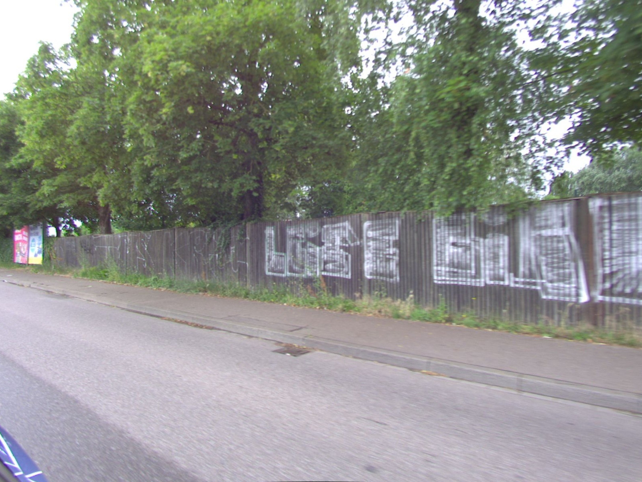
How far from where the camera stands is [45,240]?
23.7 m

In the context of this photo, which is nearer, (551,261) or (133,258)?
(551,261)

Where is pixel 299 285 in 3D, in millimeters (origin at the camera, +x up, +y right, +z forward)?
(-1046, -529, 9647)

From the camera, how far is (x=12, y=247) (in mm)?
29732

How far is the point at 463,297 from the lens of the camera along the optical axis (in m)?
7.17

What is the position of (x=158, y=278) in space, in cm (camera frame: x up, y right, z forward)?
(-131, -590, 1453)

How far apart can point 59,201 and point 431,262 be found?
668 inches

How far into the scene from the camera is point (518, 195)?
6.20 m

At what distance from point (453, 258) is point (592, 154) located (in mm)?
5490

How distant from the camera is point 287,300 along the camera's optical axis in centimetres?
927

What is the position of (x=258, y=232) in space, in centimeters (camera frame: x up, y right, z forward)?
(22, -171, 1086)

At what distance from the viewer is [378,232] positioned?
27.3ft

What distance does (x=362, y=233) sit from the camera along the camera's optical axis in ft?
28.1

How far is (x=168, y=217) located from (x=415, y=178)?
1282 centimetres

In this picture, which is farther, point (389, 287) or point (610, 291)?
point (389, 287)

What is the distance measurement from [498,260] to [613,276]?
5.16 ft

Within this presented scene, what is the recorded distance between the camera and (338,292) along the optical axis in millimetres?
9024

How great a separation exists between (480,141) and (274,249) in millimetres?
5964

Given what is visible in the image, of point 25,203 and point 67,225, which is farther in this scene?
point 67,225

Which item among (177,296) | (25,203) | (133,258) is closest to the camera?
(177,296)

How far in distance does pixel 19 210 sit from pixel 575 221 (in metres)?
24.1

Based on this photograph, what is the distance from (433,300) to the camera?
7.53 metres

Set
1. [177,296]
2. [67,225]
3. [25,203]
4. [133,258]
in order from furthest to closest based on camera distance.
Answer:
[67,225] > [25,203] > [133,258] > [177,296]
